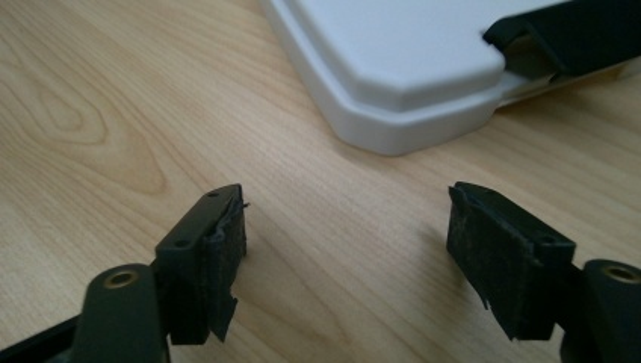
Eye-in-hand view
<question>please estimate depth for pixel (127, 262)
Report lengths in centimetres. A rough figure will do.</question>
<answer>about 11 cm</answer>
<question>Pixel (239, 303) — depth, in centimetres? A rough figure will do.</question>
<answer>about 10 cm</answer>
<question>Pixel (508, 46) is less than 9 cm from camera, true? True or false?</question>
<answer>false</answer>
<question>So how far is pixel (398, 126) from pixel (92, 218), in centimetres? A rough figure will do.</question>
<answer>about 11 cm</answer>
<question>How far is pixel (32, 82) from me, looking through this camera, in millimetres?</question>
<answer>about 145 mm</answer>
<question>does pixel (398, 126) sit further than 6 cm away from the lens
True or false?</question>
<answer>true</answer>
